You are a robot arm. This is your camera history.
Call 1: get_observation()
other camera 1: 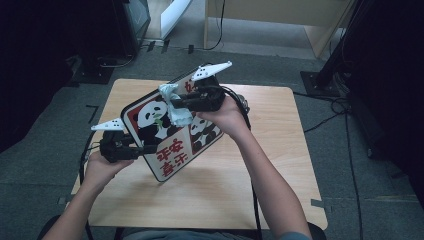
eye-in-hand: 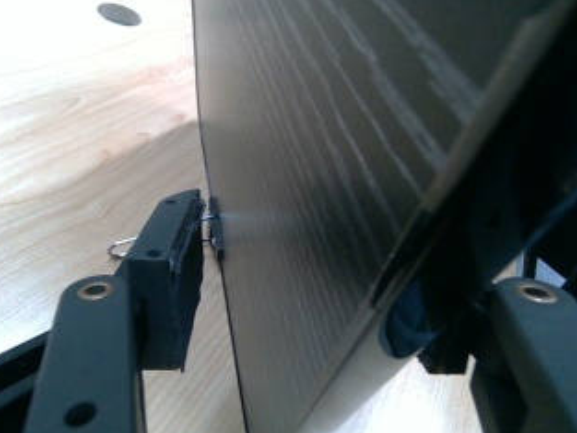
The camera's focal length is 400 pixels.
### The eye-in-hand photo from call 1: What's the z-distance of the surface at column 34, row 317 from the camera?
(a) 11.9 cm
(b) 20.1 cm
b

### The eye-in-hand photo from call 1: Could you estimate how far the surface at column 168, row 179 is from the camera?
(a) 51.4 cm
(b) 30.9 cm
b

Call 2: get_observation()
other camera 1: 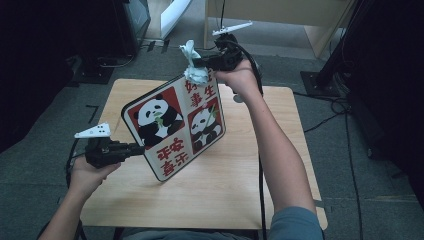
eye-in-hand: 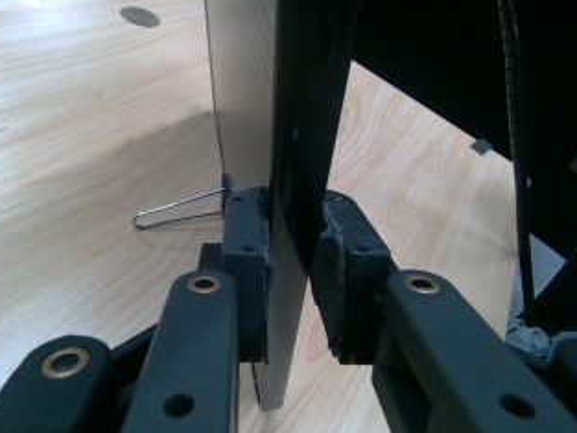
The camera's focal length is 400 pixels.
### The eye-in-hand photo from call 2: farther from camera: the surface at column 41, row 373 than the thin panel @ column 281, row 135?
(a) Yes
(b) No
b

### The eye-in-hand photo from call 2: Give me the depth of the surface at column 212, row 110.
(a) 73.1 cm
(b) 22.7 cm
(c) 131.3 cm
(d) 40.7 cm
d

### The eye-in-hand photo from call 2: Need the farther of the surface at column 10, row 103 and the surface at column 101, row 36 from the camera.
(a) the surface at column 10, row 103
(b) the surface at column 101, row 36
b

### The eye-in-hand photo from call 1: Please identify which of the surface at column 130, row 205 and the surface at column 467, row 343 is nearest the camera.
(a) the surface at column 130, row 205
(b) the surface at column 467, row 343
b

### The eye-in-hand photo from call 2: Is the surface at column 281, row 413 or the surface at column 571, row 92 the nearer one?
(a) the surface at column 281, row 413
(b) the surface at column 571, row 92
a

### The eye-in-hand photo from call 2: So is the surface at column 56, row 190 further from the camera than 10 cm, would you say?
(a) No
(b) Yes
b

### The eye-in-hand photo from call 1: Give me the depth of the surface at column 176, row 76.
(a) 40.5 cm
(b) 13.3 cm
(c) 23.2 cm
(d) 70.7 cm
a

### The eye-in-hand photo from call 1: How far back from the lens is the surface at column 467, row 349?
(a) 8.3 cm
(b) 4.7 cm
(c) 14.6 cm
a

